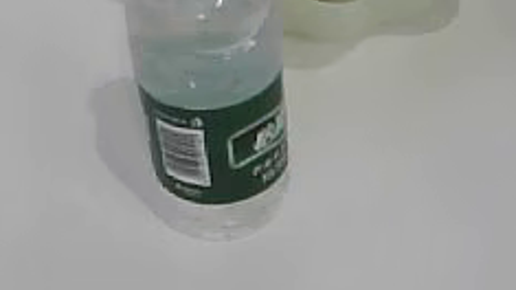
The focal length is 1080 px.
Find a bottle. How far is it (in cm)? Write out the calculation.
Location: (200, 9)
Opposite edges: (131, 35), (277, 15)
Size in pixels = √((277 − 131)² + (35 − 15)²) = 147 px
Real size ≈ 5.5 cm
Depth = focal length × real size / size in pixels = 1080 × 5.5 / 147 = 40.4 cm
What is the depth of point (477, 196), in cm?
49.2
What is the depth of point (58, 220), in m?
0.484
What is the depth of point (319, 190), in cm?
49.6
